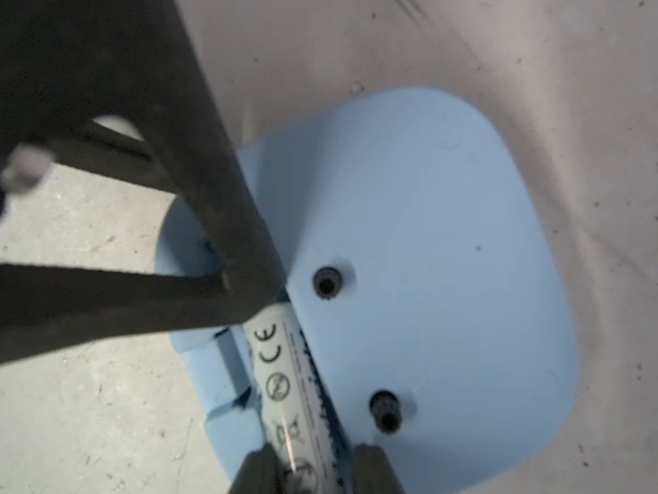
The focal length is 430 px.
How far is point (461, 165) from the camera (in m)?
0.097
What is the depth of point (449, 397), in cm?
9.6
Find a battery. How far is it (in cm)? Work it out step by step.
Location: (299, 426)
Opposite edges: (267, 438), (334, 425)
Size in the image = sqrt((334 - 267)^2 + (438 - 425)^2) = 68 px
Actual size ≈ 1.5 cm
Distance from the camera = focal length * actual size / size in the image = 430 * 1.5 / 68 = 9.5 cm
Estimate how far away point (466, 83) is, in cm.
13.4
